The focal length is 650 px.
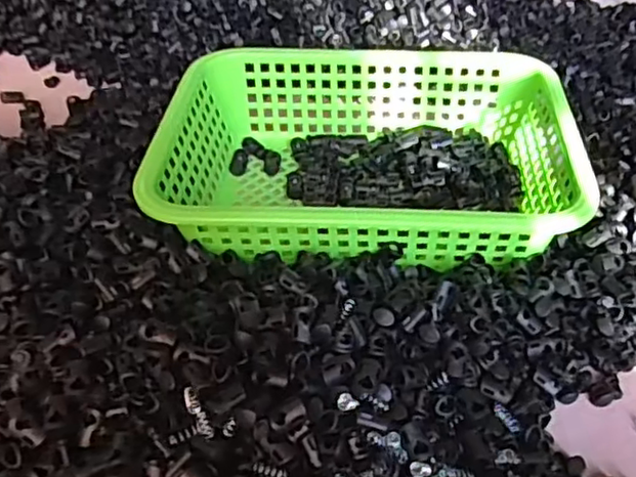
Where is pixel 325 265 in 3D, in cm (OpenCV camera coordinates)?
(0.5, 1.7, 40.8)

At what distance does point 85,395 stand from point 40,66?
1.581 feet

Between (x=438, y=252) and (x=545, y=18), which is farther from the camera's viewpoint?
(x=545, y=18)

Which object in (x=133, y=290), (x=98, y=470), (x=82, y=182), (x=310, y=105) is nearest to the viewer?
(x=98, y=470)

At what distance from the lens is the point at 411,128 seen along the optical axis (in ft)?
1.876

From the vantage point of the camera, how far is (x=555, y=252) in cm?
45.1

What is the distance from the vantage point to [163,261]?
0.422 metres

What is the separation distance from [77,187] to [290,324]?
0.239 m

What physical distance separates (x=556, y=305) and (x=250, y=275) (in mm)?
196

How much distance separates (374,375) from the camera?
1.111 ft

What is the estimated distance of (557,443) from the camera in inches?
14.44

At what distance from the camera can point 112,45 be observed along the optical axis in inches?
27.69

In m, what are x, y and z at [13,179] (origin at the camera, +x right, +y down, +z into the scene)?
(-0.216, -0.042, 0.479)

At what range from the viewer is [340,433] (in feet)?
1.077

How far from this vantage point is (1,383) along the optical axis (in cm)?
37.2

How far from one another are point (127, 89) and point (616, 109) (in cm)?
46.3

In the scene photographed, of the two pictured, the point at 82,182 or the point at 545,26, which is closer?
the point at 82,182

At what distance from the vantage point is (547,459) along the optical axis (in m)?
0.342

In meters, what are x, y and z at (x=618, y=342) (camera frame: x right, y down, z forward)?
(0.193, 0.067, 0.402)

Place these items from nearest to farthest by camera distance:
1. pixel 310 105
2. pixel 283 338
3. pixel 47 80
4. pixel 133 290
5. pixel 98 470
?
pixel 98 470 < pixel 283 338 < pixel 133 290 < pixel 310 105 < pixel 47 80

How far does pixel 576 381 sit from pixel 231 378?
211 mm

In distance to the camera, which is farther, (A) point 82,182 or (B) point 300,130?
(B) point 300,130

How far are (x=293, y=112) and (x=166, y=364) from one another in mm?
300
